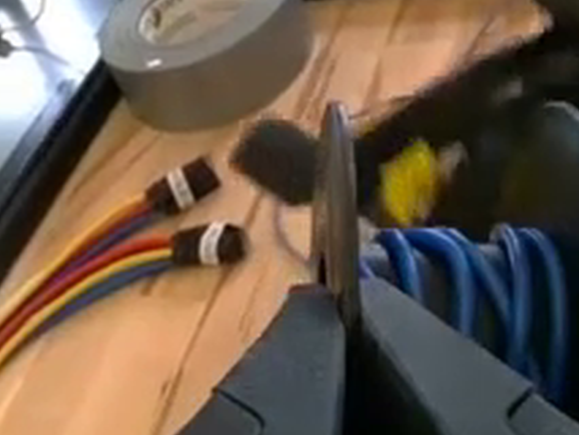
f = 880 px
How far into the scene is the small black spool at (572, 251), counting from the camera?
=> Approx. 133 millimetres.
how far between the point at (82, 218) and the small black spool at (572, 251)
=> Approx. 434 millimetres.
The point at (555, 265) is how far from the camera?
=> Approx. 134 millimetres.
